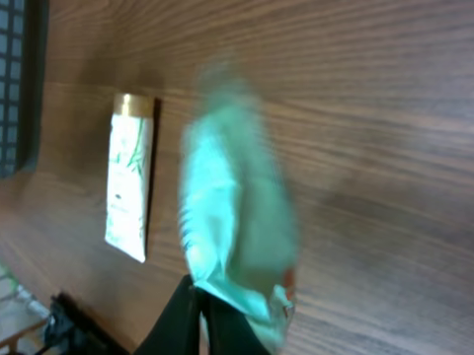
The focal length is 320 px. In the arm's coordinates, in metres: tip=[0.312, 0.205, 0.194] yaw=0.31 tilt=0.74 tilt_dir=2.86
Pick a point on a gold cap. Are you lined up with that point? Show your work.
Gold cap: at (132, 105)
Spot straight below the gripper: (358, 212)
Gap right in the image ≈ -0.230 m
Gap up in the image ≈ 0.104 m
Image right, in the arm's axes = (cos(yaw), sin(yaw)) = (cos(0.31), sin(0.31)) = (0.952, 0.305)
Image up, in the arm's axes = (-sin(yaw), cos(yaw)) = (-0.305, 0.952)
Move = gap right × image right + gap up × image up = -0.230 × (0.952, 0.305) + 0.104 × (-0.305, 0.952) = (-0.251, 0.029) m
Goal = tip + move = (0.312, 0.205) + (-0.251, 0.029) = (0.061, 0.234) m
Distance to move = √((-0.251)² + 0.029²) = 0.253 m
Lined up (within 0.02 m)? 0.253 ≥ 0.02, so no
